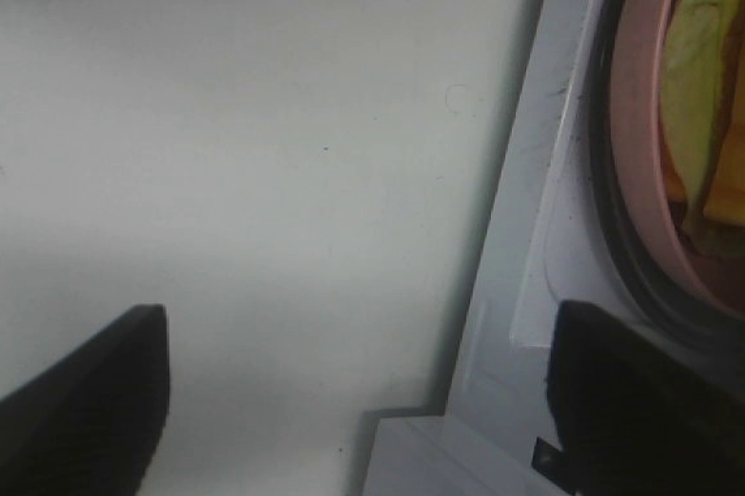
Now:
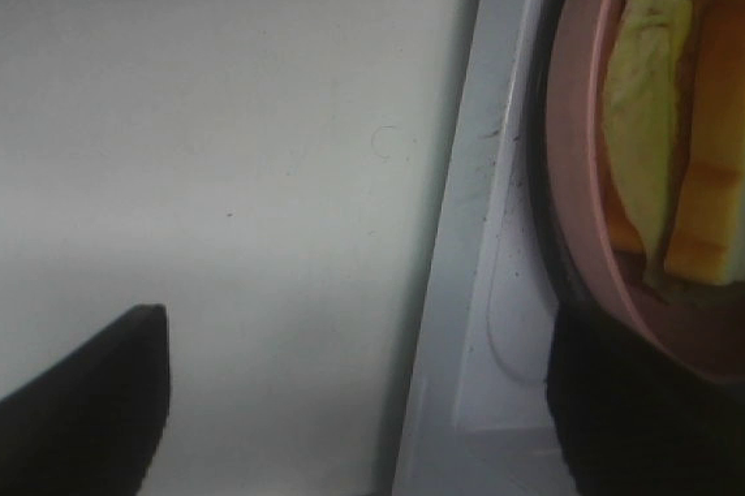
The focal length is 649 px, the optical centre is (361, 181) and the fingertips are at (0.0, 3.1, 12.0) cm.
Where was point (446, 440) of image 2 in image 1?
[502, 354]
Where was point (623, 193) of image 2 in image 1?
[672, 148]
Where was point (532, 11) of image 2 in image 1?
out of view
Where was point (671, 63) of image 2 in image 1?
[720, 37]
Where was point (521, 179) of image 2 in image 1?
[580, 134]
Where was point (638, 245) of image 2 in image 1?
[682, 194]
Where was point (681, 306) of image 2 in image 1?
[710, 258]
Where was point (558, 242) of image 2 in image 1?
[610, 189]
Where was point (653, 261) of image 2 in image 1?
[693, 209]
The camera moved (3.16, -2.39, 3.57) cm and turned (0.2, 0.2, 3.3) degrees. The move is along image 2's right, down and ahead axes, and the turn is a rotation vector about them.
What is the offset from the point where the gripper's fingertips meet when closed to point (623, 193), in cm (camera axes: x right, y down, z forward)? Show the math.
In image 1: (672, 148)
Lens distortion: small
With the camera's turn undone = (672, 148) rotated by (-0.2, -0.2, -3.3) degrees = (667, 133)
Parallax in y = 133 - 193 = -60 px
Pixels from centre = 133 - 181 = -48 px
Depth = (focal length * move down - pixels from centre * move ahead) / parallax = (649 * (-2.39) - (-48) * 3.57) / (-60) = (-1551.11 - (-171.36)) / (-60) = -1379.75 / (-60) = 23.0 cm
Right of the camera = (x - centre x) * depth / focal length = (623 - 361) * 23.0 / 649 = 9.3 cm
Down from the camera = (y - centre y) * depth / focal length = (193 - 181) * 23.0 / 649 = 0.4 cm
Offset = (right, down, depth) - fingertips = (9.3, 0.4, 23.0) - (0.0, 3.1, 12.0) = (9.3, -2.7, 11.0) cm
Between the fingers? no
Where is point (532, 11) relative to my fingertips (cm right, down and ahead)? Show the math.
In image 1: out of view, so can't triangulate
Depth: about 24.0 cm
Right of the camera = (x - centre x) * depth / focal length = (532 - 361) * 24.0 / 649 = 6.3 cm
Down from the camera = (y - centre y) * depth / focal length = (11 - 181) * 24.0 / 649 = -6.3 cm
Offset = (right, down, depth) - fingertips = (6.3, -6.3, 24.0) - (0.0, 3.1, 12.0) = (6.3, -9.4, 12.0) cm
Between the fingers? no
